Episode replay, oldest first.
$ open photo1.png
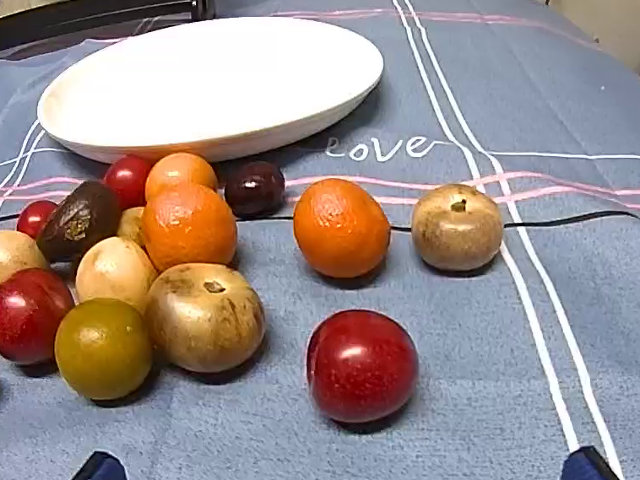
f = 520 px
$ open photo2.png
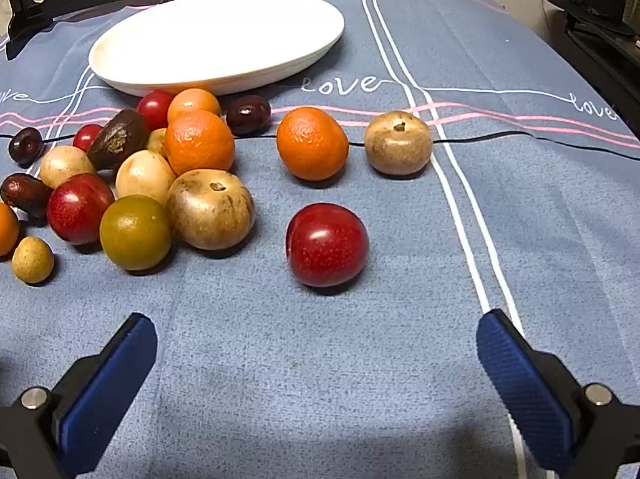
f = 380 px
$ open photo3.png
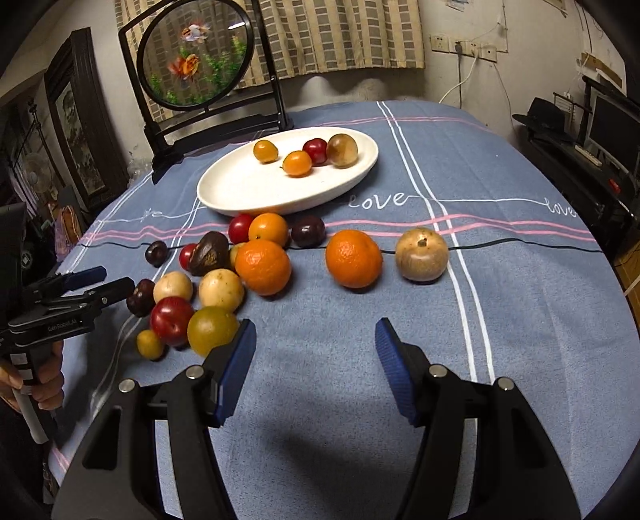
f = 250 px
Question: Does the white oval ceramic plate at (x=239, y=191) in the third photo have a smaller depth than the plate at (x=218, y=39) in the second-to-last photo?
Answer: Yes.

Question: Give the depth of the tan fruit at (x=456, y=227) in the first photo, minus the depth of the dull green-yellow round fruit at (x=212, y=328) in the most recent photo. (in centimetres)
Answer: 7.1

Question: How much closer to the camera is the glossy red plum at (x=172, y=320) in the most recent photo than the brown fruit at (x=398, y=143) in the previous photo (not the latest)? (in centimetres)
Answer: 5.5

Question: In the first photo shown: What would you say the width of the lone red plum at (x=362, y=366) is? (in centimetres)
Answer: 3.6

